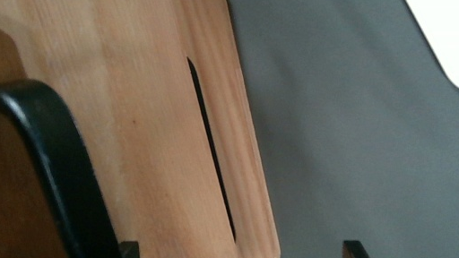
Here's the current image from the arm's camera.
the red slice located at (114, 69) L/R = not in this picture
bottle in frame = no
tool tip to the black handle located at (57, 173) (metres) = 0.087
